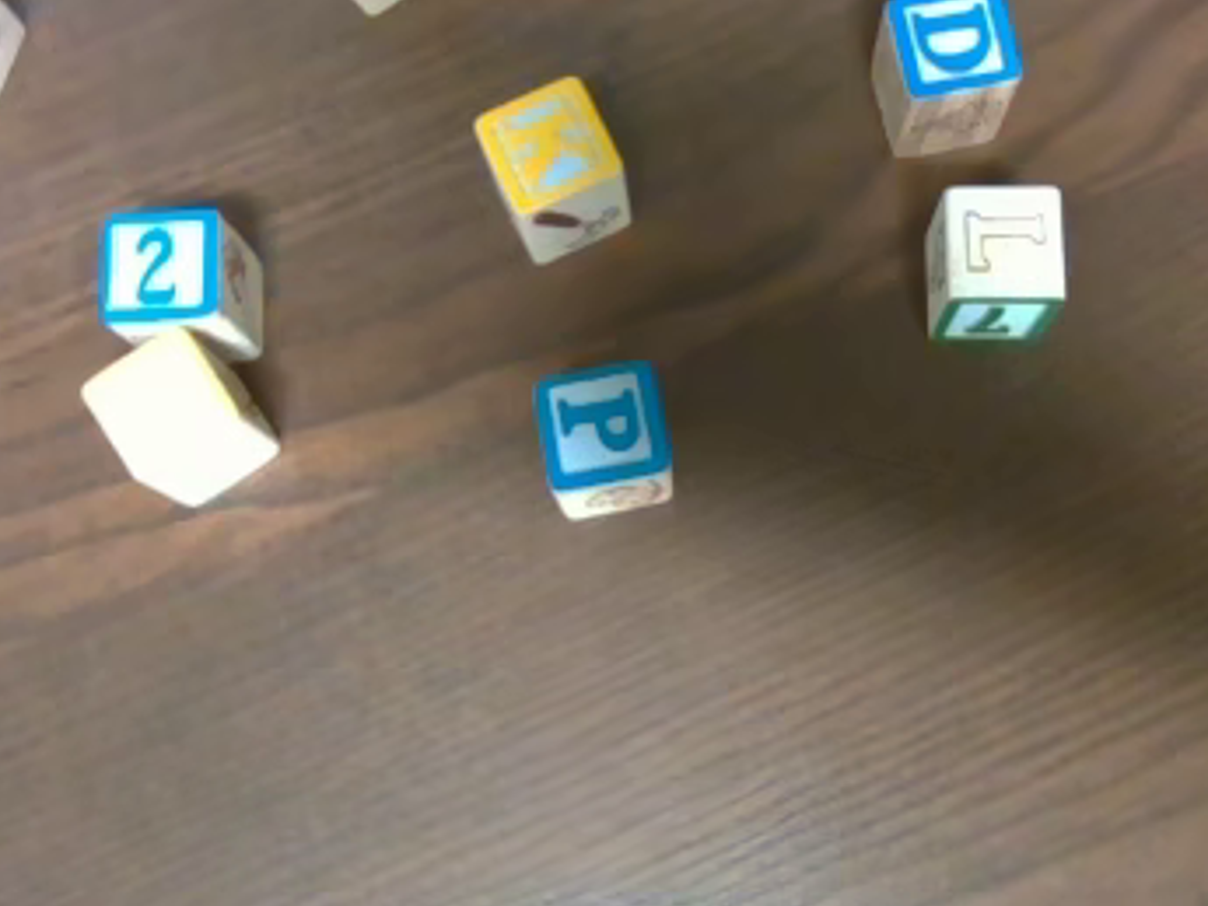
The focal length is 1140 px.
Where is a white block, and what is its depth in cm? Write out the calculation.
Position in the image: (173, 404)
Endpoints: (134, 354), (226, 487)
Size in pixels = √((226 - 134)² + (487 - 354)²) = 162 px
Real size ≈ 3.9 cm
Depth = focal length × real size / size in pixels = 1140 × 3.9 / 162 = 27.4 cm
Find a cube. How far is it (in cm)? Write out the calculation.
Position in the image: (607, 449)
Endpoints: (543, 453), (663, 429)
Size in pixels = √((663 - 543)² + (453 - 429)²) = 122 px
Real size ≈ 3.0 cm
Depth = focal length × real size / size in pixels = 1140 × 3.0 / 122 = 28.0 cm
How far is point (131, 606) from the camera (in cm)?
30.5
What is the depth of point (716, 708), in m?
0.302
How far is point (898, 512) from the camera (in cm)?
31.0
